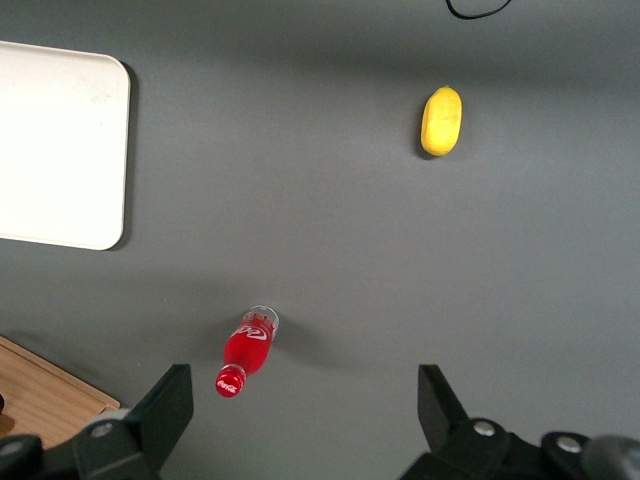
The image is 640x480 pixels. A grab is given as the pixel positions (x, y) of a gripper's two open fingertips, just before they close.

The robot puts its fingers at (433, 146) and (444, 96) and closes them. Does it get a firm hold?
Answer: No

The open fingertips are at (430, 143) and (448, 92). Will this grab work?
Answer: No

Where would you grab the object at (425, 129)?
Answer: [[414, 117], [462, 126]]

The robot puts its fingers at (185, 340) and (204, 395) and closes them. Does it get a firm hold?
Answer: No

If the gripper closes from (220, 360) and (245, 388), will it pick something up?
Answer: Yes

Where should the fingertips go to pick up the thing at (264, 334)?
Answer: [[204, 361], [268, 372]]

